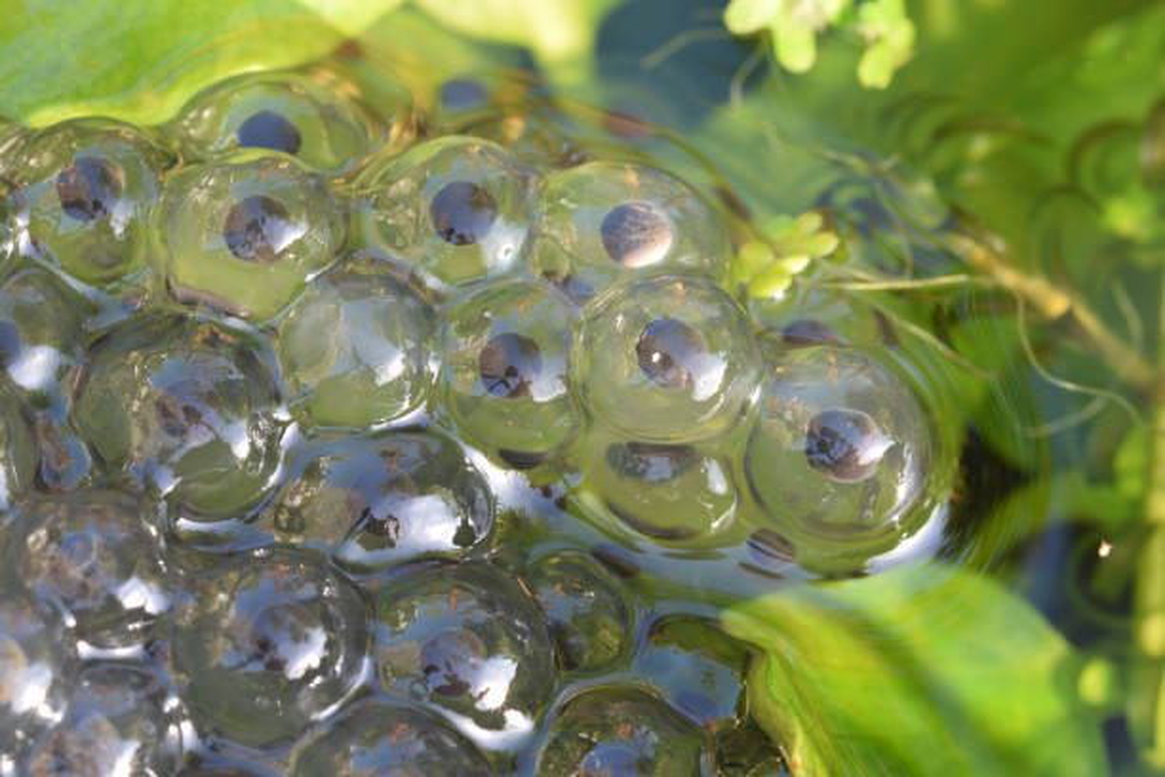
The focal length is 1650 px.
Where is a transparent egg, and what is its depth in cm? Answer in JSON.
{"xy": [288, 119], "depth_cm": 8.0}
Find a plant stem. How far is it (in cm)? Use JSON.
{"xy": [1072, 309], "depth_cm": 8.2}
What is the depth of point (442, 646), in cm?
6.8
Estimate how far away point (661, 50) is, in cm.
8.6
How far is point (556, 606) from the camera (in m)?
0.073
